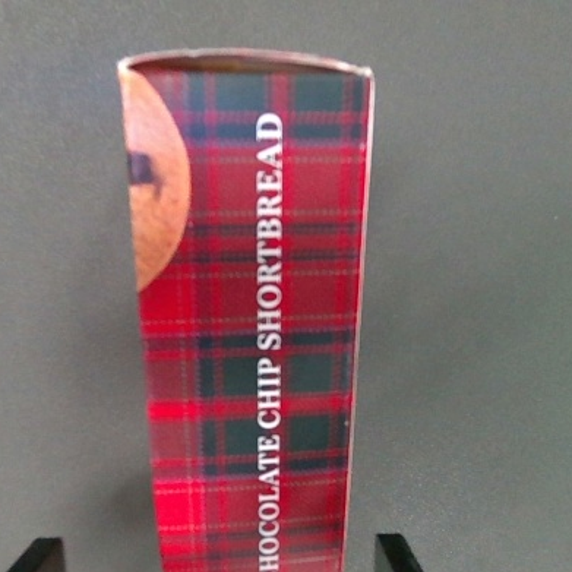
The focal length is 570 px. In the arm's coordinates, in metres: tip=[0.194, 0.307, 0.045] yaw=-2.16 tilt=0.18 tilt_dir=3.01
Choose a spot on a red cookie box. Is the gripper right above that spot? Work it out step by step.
Red cookie box: at (253, 381)
Spot straight below the gripper: (215, 540)
Offset right in the picture ≈ 0.009 m
Offset up in the picture ≈ 0.065 m
Picture right, in the arm's axes = (cos(yaw), sin(yaw)) = (cos(-2.16), sin(-2.16)) = (-0.556, -0.831)
Picture up, in the arm's axes = (-sin(yaw), cos(yaw)) = (0.831, -0.556)
Move = offset right × picture right + offset up × picture up = 0.009 × (-0.556, -0.831) + 0.065 × (0.831, -0.556) = (0.049, -0.044) m
New position = tip + move = (0.194, 0.307) + (0.049, -0.044) = (0.243, 0.263) m
Length of the move = √(0.049² + (-0.044)²) = 0.066 m
Lined up (within 0.02 m)? 0.066 ≥ 0.02, so no
